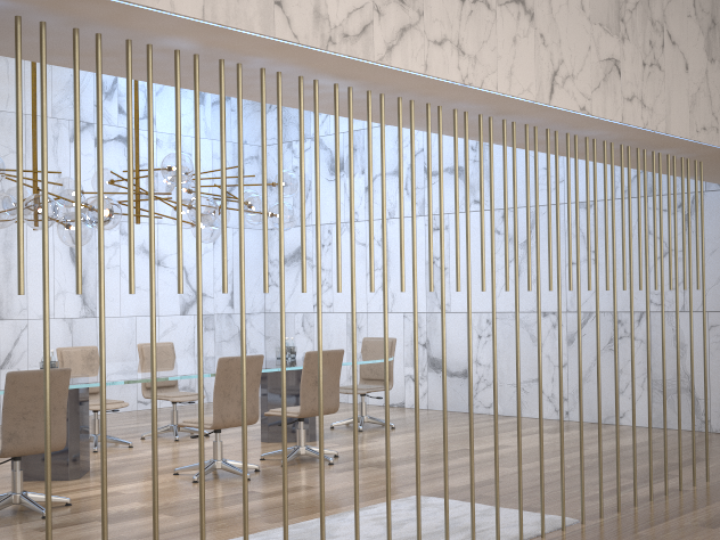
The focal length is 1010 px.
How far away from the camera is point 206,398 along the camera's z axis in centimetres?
1413

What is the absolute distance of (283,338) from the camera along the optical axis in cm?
446

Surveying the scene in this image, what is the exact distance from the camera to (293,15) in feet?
13.7

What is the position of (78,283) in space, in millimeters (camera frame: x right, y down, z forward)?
(-1038, 48, 3660)

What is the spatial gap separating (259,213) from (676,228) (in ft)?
11.9

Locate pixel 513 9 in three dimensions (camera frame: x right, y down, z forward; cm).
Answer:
(81, -138, 546)

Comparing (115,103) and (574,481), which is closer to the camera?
(574,481)

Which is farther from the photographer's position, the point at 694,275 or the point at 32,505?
the point at 694,275

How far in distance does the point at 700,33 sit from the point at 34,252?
8.10 m

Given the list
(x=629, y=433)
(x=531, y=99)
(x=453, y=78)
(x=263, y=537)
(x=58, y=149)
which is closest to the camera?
(x=453, y=78)

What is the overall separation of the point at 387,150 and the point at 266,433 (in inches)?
192

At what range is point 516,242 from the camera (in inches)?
233

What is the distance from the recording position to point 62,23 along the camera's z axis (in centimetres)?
379

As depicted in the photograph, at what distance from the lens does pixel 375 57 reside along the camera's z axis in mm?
4581

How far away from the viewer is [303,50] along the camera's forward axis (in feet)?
14.2

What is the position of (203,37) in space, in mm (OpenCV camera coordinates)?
(-632, -939, 4056)

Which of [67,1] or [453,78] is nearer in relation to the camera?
[67,1]

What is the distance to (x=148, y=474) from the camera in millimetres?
8294

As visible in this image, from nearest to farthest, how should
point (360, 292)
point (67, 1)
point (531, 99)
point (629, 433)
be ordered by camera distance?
point (67, 1)
point (531, 99)
point (629, 433)
point (360, 292)

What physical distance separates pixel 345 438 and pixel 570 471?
9.11 ft

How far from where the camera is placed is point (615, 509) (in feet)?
22.5

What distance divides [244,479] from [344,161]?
10.1 meters

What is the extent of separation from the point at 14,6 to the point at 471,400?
317cm
